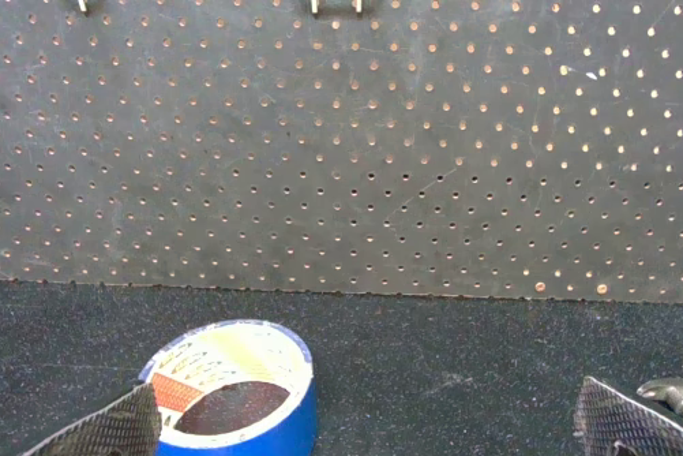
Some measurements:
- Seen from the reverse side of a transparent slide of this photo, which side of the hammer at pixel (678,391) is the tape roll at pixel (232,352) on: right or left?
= right
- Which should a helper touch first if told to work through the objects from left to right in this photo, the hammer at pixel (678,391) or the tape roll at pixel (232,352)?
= the tape roll
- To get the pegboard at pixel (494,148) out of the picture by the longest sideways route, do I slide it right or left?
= left
